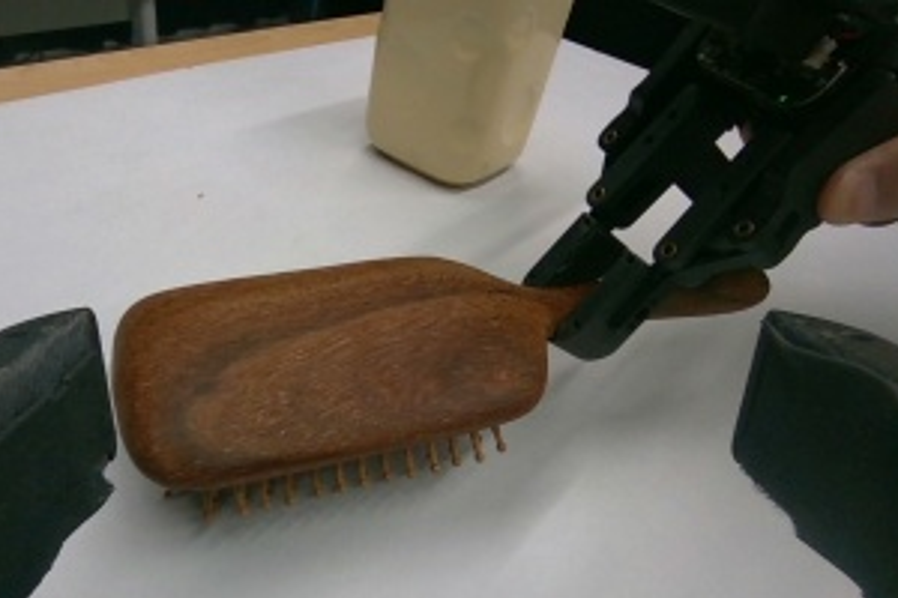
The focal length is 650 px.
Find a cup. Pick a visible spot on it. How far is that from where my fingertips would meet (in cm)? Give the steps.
Where the fingertips would meet: pixel (435, 370), depth ≈ 11.2 cm
Cup: pixel (462, 82), depth ≈ 33.2 cm
Forward = object depth − fingertip depth = 33.2 − 11.2 = 22.0 cm
Right of the fingertips ≈ 3.4 cm
Down from the fingertips ≈ -14.4 cm
Total distance = √(forward² + right² + down²) = √(22.0² + 3.4² + (-14.4)²) = 26.5 cm
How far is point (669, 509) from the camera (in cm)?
22.7
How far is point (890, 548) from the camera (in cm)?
6.6
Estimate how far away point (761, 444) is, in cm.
8.4
